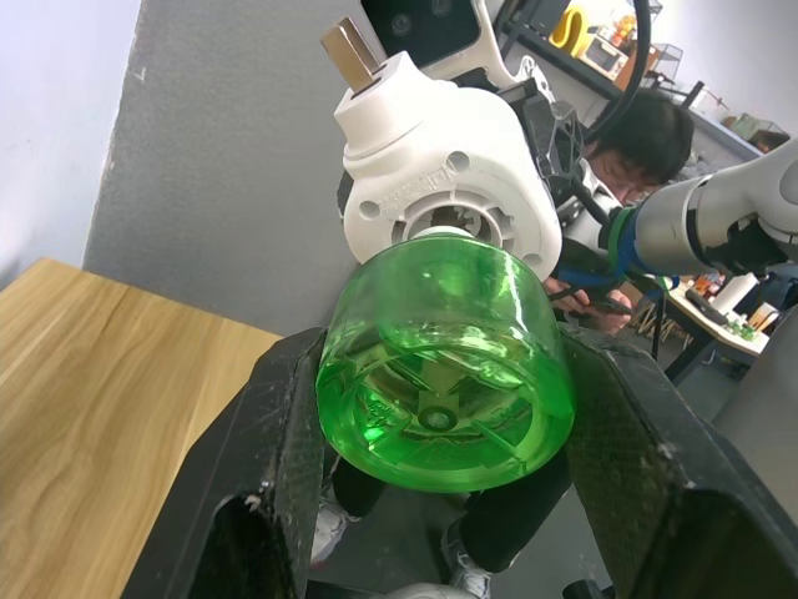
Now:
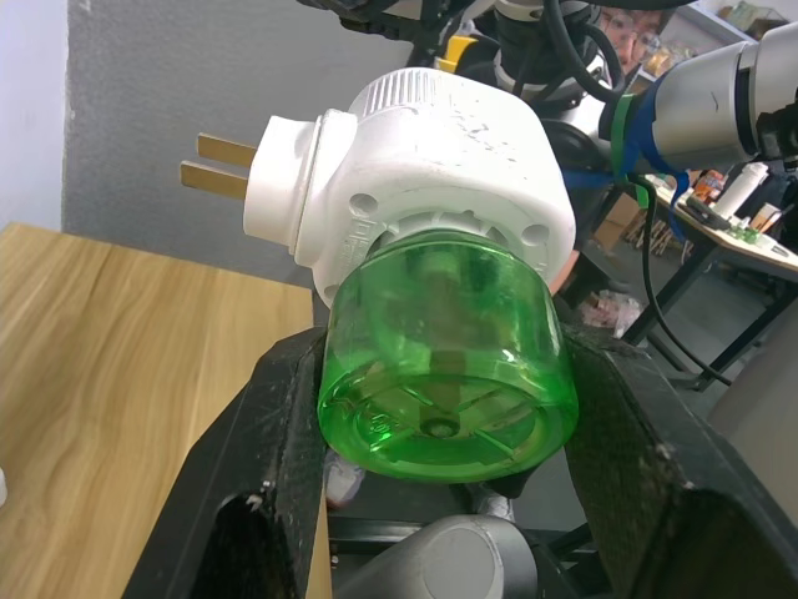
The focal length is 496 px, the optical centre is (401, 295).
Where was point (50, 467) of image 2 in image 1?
[40, 490]
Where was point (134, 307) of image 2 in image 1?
[140, 346]
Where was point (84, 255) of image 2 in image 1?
[101, 293]
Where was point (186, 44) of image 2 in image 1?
[223, 114]
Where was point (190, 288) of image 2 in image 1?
[195, 334]
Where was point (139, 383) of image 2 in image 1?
[134, 419]
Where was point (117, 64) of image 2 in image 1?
[159, 125]
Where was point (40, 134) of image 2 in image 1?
[81, 181]
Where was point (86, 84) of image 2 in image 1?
[129, 140]
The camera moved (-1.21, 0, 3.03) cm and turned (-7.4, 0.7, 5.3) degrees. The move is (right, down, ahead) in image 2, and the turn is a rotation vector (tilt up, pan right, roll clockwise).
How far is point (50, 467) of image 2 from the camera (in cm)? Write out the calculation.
Match in image 1: (40, 490)
Lens distortion: small
Corrected for the turn = (40, 490) rotated by (7.4, -0.7, -5.3) degrees = (63, 452)
Shift in y = 452 - 467 = -15 px
Pixels from centre = 452 - 295 = 157 px
Depth = (focal length · move down - pixels from centre · move ahead) / shift = (496 · 0 - 157 · 3.03) / (-15) = (0 - 475.71) / (-15) = -475.71 / (-15) = 31.7 cm
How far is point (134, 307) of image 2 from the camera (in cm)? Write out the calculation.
Match in image 1: (140, 346)
Lens distortion: small
Corrected for the turn = (140, 346) rotated by (7.4, -0.7, -5.3) degrees = (137, 306)
Shift in x = 137 - 134 = 3 px, too small to triangulate
Depth ≈ 45.2 cm
